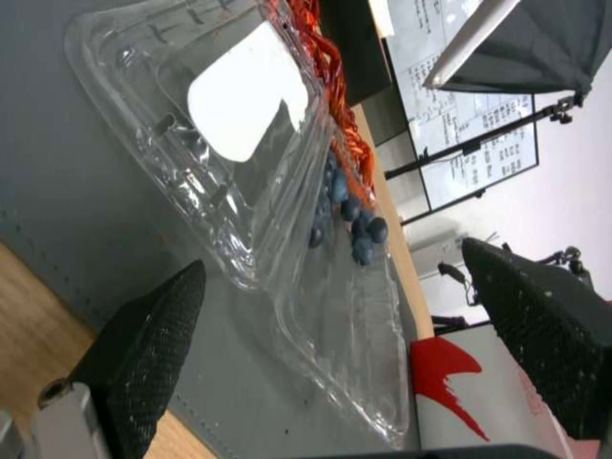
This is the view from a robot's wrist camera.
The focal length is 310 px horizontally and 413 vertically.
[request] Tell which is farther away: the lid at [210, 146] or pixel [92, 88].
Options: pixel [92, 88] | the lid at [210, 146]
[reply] the lid at [210, 146]
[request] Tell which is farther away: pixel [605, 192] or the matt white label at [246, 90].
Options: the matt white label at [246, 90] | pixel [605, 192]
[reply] pixel [605, 192]
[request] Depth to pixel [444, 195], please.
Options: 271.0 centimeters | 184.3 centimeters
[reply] 271.0 centimeters
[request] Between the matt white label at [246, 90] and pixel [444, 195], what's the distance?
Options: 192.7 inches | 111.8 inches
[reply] 111.8 inches
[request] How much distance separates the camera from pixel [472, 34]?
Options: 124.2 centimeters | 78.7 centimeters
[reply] 78.7 centimeters
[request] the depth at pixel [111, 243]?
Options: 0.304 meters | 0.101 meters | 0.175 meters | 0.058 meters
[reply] 0.101 meters
